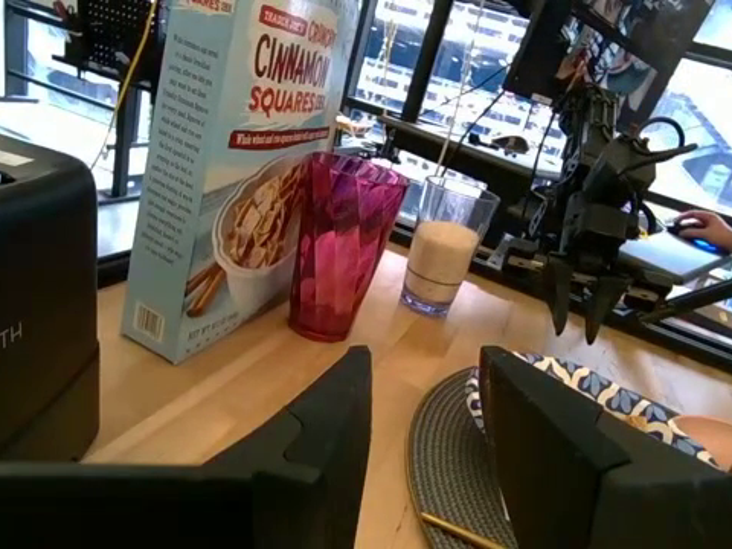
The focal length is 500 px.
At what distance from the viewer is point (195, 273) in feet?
1.122

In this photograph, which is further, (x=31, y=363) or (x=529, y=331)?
(x=529, y=331)

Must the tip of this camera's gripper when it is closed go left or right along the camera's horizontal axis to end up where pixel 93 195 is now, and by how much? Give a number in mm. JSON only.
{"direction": "left", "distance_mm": 132}

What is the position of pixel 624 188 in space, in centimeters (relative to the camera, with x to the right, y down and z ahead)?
(28.9, -9.6, 54.2)

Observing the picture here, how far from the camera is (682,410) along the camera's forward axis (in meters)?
0.523

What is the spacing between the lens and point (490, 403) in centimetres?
9.5

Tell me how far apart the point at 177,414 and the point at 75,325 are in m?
0.115

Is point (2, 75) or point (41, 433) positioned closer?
point (41, 433)

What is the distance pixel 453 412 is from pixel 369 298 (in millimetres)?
204

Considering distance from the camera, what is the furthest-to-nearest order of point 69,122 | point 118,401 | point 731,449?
point 69,122, point 731,449, point 118,401

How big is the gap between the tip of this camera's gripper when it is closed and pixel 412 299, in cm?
46.4

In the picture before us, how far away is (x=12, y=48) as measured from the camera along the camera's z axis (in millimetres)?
3611

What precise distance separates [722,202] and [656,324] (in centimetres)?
304.5

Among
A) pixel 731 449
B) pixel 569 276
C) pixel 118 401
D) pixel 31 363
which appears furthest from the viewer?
pixel 569 276

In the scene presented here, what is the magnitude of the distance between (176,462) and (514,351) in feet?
1.222

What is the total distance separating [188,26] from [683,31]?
132.9 cm

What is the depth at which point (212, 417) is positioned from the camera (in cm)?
32.5

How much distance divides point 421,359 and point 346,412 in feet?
1.337

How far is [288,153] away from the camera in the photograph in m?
0.382

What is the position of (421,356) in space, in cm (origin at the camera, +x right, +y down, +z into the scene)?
(5.4, 7.9, 47.4)

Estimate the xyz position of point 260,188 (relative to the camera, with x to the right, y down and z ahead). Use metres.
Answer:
(-0.078, -0.063, 0.366)

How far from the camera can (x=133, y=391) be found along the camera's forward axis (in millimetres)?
329

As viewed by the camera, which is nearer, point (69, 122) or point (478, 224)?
point (478, 224)

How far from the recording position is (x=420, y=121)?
1250 mm

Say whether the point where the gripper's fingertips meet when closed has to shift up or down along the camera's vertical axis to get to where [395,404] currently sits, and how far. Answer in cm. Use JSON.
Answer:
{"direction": "down", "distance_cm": 8.4}

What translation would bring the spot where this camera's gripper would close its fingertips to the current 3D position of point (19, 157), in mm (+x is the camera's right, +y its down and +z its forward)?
(-159, -69, 101)

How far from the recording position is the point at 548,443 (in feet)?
0.231
